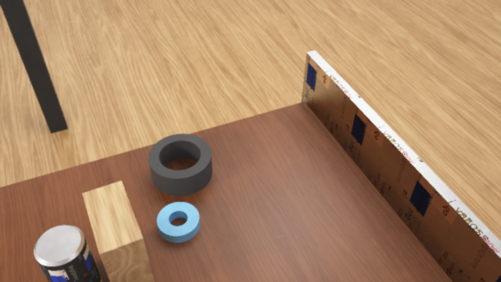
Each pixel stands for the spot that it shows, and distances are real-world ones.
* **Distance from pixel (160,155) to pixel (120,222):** 25.1 centimetres
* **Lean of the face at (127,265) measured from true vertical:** 0 degrees
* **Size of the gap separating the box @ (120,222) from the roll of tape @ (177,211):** 3.6 centimetres
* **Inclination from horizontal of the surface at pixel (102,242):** 0 degrees
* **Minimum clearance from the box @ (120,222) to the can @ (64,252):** 1.4 centimetres
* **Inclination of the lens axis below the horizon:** 44 degrees
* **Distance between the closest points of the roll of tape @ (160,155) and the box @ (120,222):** 10.3 centimetres
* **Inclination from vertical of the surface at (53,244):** 90 degrees
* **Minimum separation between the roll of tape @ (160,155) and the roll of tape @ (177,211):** 2.8 centimetres
